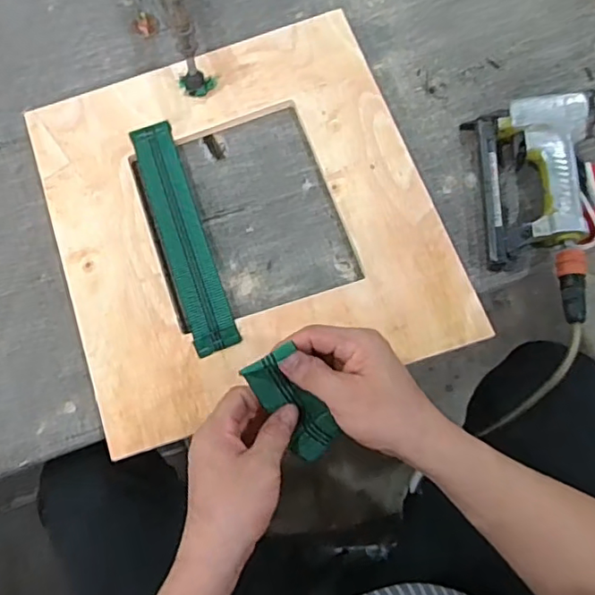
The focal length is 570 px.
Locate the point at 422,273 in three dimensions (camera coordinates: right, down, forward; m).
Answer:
(0.133, -0.026, 0.601)

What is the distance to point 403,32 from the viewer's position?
69.9 cm

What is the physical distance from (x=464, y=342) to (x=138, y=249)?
0.361 m

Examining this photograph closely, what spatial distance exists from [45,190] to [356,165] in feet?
1.158

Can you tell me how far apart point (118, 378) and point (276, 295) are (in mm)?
184

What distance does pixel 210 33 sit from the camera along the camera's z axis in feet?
2.335

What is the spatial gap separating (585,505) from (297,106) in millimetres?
498

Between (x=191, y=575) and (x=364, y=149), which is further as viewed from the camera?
(x=364, y=149)

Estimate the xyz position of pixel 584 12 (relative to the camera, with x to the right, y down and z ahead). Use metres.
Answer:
(0.360, -0.357, 0.711)

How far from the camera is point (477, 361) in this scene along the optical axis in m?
1.126

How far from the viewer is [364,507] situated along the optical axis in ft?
3.400

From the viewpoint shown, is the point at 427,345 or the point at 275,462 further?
the point at 427,345

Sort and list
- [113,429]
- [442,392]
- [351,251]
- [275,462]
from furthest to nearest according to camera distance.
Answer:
[442,392] > [351,251] > [113,429] > [275,462]

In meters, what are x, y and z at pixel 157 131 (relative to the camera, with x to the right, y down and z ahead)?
(-0.162, -0.193, 0.657)

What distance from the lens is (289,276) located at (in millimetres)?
620

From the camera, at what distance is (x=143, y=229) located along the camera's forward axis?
24.50 inches

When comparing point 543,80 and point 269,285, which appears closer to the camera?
point 269,285

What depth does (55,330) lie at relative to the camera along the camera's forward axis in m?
0.604

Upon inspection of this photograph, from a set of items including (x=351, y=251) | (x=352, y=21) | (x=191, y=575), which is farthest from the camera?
(x=352, y=21)

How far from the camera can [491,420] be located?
629 mm

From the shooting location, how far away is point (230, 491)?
0.409m

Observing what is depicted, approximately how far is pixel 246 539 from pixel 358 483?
67.1 centimetres

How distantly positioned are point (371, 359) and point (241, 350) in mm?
190
